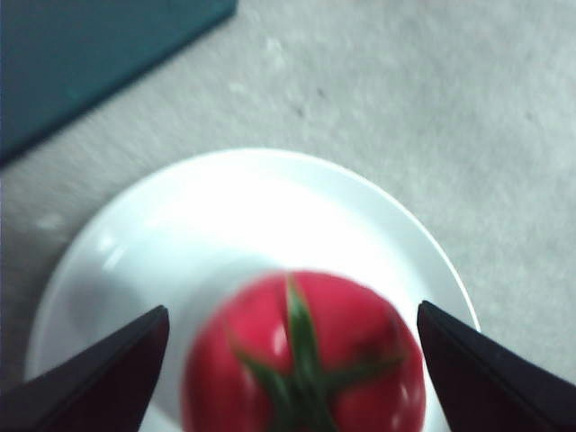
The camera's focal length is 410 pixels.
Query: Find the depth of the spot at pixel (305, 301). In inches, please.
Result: Approximately 5.2 in
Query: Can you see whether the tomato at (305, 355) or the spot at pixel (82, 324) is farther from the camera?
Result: The spot at pixel (82, 324)
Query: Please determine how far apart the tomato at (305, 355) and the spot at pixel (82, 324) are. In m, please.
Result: Approximately 0.096 m
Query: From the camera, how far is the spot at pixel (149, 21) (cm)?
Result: Approximately 24.9 cm
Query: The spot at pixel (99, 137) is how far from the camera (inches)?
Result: Approximately 8.2 in
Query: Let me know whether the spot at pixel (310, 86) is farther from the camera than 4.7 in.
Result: Yes
